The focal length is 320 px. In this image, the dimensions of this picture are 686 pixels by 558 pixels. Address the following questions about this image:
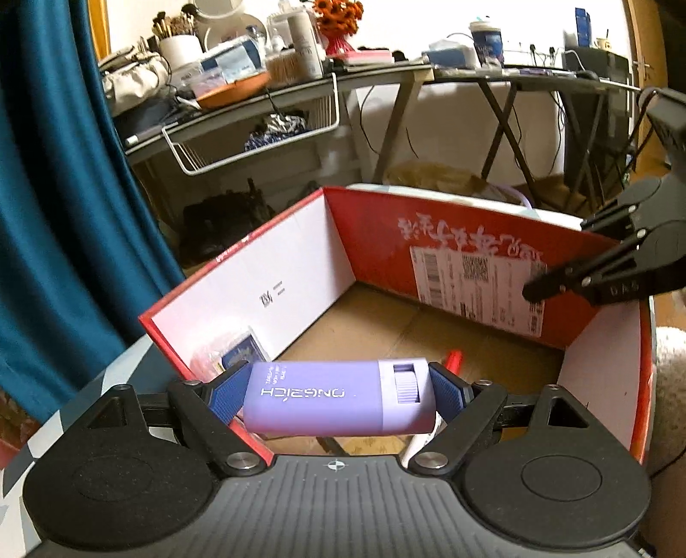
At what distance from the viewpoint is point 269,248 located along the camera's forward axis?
0.964ft

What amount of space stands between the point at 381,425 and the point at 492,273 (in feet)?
0.614

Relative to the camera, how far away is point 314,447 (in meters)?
0.235

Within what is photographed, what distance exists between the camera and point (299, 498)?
4.9 centimetres

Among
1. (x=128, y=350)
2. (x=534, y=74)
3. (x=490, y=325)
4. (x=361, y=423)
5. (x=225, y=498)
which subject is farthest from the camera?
(x=534, y=74)

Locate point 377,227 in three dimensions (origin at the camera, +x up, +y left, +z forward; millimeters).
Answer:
(62, -38, 315)

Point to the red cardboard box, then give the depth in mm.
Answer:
(429, 223), 269 mm

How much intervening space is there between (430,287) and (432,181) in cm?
94.9

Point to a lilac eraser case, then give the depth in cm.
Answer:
(339,401), 12.3 cm

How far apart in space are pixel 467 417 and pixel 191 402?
7.6 centimetres

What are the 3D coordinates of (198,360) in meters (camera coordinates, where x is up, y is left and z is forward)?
(-0.056, 0.111, 0.233)

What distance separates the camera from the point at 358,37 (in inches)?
34.85

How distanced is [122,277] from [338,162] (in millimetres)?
968

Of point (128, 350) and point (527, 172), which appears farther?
point (527, 172)

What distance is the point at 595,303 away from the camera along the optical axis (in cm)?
15.7

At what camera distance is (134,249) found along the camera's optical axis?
17.42 inches

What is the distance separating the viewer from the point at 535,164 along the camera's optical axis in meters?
1.485

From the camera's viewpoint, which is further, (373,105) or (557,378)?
(373,105)

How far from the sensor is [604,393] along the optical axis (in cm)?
12.8
